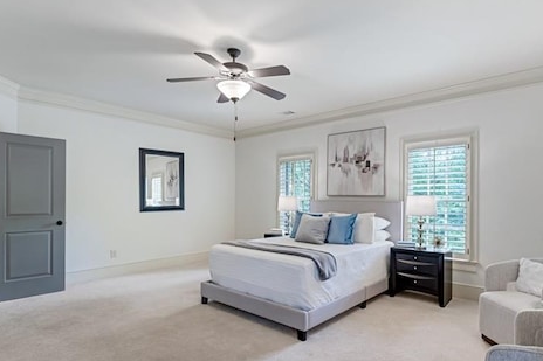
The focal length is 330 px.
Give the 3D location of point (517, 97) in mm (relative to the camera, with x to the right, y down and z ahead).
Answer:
(2888, -971, 3643)

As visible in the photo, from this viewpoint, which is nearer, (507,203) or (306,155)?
(507,203)

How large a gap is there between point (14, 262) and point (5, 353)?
1.96 metres

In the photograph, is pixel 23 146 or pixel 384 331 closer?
pixel 384 331

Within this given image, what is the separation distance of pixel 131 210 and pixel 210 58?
12.5ft

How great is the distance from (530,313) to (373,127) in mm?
3766

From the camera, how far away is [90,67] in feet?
13.3

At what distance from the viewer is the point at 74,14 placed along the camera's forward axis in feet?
9.63

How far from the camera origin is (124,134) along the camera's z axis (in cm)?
585

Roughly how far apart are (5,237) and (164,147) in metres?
2.62

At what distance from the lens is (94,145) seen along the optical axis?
5533 mm

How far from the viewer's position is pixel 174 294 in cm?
444

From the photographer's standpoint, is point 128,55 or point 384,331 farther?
point 128,55

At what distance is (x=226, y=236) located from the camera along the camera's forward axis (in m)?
7.25

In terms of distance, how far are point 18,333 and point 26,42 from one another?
2.73m

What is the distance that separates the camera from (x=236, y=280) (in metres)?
3.65

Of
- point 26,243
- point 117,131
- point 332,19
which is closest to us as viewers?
point 332,19

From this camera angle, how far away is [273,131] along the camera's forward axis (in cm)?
659

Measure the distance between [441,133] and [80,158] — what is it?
524cm

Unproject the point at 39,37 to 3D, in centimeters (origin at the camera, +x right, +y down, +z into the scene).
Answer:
(-208, -128, 339)

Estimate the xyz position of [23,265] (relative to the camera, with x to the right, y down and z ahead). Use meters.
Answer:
(-3.12, 1.11, 4.60)

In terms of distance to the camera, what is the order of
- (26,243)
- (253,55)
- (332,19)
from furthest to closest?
(26,243) → (253,55) → (332,19)

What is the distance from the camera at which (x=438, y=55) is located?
3.26 m
